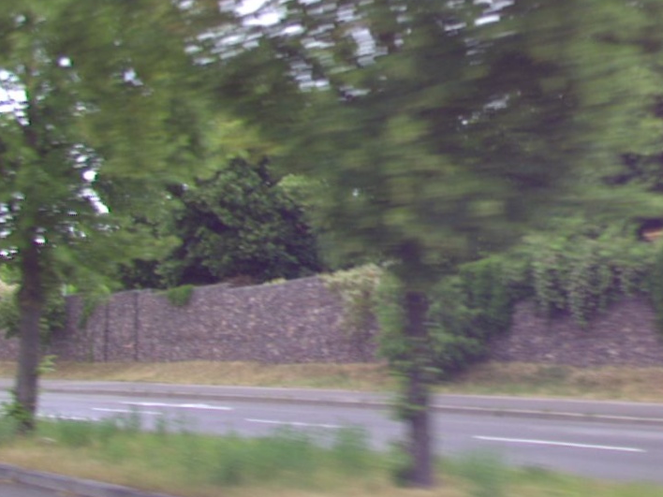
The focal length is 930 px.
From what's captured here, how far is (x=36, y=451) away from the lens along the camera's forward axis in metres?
12.5

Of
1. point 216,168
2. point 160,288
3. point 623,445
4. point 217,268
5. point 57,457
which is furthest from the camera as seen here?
point 160,288

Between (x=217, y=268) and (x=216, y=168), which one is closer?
(x=216, y=168)

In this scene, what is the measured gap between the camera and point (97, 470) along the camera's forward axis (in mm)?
10270

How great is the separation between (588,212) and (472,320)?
19117 mm

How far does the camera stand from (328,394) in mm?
26107

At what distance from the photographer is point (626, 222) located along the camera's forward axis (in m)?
7.11

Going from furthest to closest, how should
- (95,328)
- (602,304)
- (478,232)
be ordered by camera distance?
1. (95,328)
2. (602,304)
3. (478,232)

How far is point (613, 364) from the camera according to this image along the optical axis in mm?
22710

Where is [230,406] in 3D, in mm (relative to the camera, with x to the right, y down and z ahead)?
(-2434, 3870, 24057)

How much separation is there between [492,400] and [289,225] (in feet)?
59.2

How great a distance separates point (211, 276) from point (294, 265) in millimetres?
3225

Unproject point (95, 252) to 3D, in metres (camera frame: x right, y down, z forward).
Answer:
(-3.23, 0.08, 13.98)

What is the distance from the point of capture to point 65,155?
14.5 metres

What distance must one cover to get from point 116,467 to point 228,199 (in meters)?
27.5

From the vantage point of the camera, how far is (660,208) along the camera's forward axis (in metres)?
7.07

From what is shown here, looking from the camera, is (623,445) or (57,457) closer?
(57,457)

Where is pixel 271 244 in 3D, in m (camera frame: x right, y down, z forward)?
(-2.22, -0.10, 37.58)

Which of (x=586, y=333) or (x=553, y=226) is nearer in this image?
(x=553, y=226)

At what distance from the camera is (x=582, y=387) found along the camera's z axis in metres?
22.1

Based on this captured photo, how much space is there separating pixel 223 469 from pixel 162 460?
888mm

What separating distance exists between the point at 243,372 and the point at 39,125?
19731mm

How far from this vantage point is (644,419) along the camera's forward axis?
15627 millimetres
